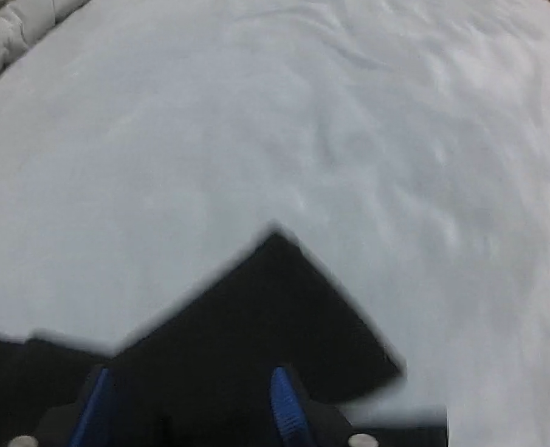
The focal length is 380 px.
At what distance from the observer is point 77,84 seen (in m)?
0.461

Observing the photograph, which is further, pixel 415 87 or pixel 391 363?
pixel 415 87

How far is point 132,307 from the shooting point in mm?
235

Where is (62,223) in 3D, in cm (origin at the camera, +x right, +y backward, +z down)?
(-18.8, -29.5, -0.4)

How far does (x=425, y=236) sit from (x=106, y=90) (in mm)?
406

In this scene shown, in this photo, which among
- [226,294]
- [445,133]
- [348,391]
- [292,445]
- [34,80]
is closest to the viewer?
[292,445]

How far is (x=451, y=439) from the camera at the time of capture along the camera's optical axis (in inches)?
6.40

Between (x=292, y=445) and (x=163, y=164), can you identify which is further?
(x=163, y=164)

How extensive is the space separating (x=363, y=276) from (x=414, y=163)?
104 millimetres

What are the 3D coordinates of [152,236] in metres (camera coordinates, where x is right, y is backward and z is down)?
(-0.091, -0.269, 0.009)

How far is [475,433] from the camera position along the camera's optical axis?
0.161 meters

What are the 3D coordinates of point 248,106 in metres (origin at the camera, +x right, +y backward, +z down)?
(-0.021, -0.343, -0.111)

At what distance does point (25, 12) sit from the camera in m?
0.626

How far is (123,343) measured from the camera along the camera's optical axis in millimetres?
218

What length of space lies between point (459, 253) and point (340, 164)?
110 mm

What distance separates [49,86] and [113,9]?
29.1 cm

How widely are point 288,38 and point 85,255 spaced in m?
0.337

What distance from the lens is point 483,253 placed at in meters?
0.221

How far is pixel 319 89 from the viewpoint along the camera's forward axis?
1.121 ft

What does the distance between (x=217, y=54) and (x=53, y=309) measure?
0.343m

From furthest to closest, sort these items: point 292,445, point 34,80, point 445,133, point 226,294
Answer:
point 34,80 > point 445,133 > point 226,294 > point 292,445

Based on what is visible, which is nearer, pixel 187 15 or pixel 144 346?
pixel 144 346

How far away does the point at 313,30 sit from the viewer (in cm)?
41.6
